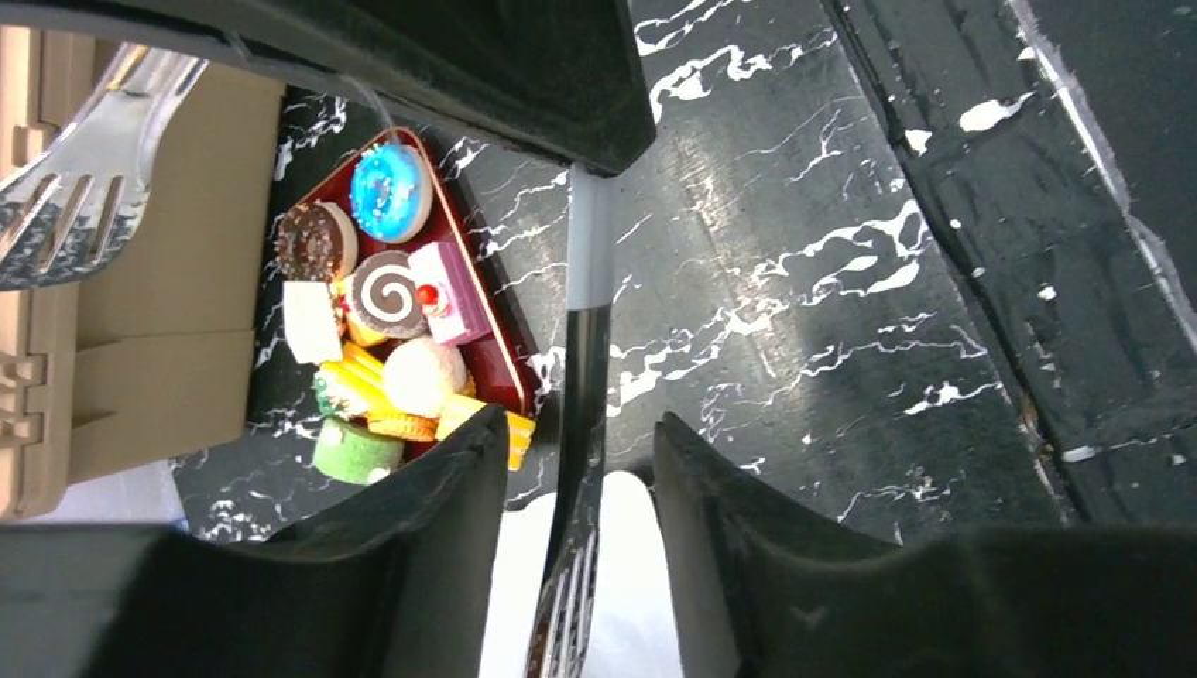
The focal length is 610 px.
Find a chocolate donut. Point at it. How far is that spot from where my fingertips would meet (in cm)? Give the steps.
Where the fingertips would meet: pixel (577, 417), depth ≈ 14.9 cm
Chocolate donut: pixel (384, 307), depth ≈ 41.5 cm
Forward = object depth − fingertip depth = 41.5 − 14.9 = 26.6 cm
Right of the fingertips ≈ -13.5 cm
Down from the fingertips ≈ -4.3 cm
Distance = √(forward² + right² + down²) = √(26.6² + (-13.5)² + (-4.3)²) = 30.1 cm
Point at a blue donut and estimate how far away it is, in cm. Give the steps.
Position in the image: (393, 182)
Opposite edges: (391, 144), (391, 242)
Size in the image = 242 − 144 = 98 px
Actual size ≈ 6.6 cm
Distance = focal length × actual size ÷ size in the image = 610 × 6.6 ÷ 98 = 41.1 cm
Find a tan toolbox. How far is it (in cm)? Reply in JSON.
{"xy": [126, 345], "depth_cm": 43.3}
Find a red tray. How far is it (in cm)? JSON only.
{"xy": [487, 353], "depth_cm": 42.7}
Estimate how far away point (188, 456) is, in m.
0.605
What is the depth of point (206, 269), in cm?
47.6
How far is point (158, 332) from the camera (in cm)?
45.4
